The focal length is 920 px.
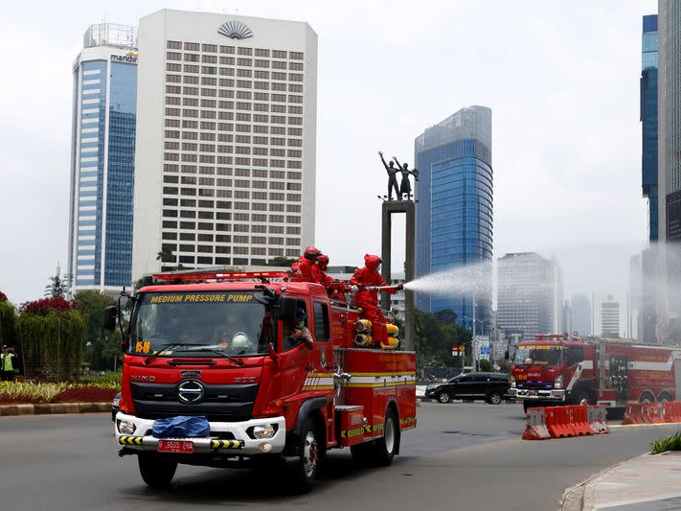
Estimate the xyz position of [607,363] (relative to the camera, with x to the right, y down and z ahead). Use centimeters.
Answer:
(942, 382, 3239)

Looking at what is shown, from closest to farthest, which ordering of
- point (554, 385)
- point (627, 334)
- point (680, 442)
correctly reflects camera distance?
point (680, 442) < point (554, 385) < point (627, 334)

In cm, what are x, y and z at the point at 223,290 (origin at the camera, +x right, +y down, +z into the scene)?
(-142, 43, 1111)

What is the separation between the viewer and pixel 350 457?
16047 millimetres

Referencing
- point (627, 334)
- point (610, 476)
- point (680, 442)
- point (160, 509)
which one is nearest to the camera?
point (160, 509)

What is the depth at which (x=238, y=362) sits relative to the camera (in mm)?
10506

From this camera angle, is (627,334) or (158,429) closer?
(158,429)

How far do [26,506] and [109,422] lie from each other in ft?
45.3

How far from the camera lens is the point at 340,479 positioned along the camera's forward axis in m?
13.0

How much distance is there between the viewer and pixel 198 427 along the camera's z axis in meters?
10.4

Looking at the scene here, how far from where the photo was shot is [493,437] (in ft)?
73.7

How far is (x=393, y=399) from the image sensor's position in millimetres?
15048

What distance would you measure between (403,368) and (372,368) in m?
1.86

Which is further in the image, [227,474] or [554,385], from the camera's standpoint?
[554,385]

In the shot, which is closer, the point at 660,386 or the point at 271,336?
the point at 271,336

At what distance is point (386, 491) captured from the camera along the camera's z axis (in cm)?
1186

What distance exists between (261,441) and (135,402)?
163 centimetres

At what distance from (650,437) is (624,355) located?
35.2 ft

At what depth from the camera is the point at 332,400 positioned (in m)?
12.4

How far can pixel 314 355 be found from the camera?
38.8 ft

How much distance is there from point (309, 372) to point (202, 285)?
1745mm

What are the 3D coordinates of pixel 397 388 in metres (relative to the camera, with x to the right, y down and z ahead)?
(0.96, 2.22, 15.29)

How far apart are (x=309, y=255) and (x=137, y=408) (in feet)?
12.1
